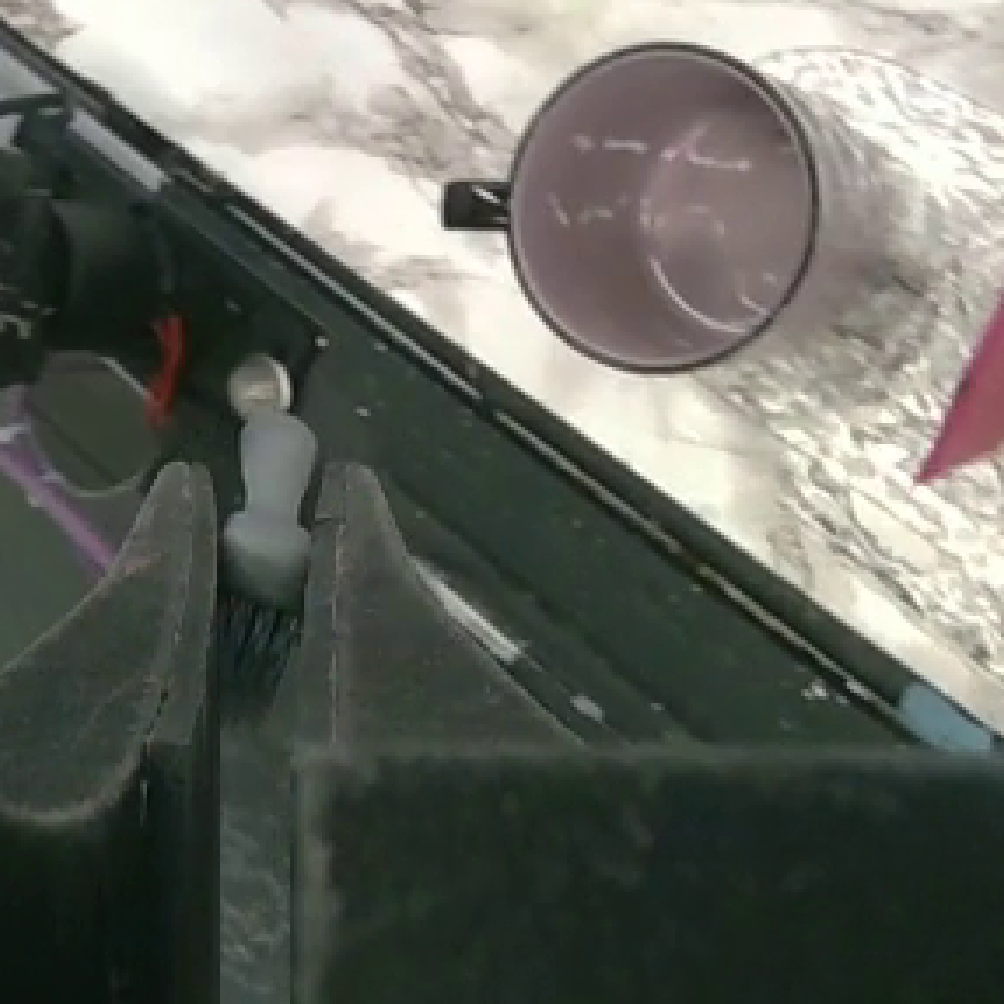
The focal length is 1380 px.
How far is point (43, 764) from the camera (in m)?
0.072
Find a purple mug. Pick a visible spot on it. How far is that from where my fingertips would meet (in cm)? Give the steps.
Where the fingertips would meet: pixel (289, 501), depth: about 14.9 cm
Purple mug: pixel (687, 208), depth: about 44.5 cm
Forward = object depth - fingertip depth = 44.5 - 14.9 = 29.6 cm
Right of the fingertips: about 11.7 cm
Down from the fingertips: about -5.6 cm
Straight-line distance = sqrt(forward^2 + right^2 + down^2) = sqrt(29.6^2 + 11.7^2 + (-5.6)^2) = 32.3 cm
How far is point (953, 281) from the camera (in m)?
0.407
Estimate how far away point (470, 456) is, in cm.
50.7
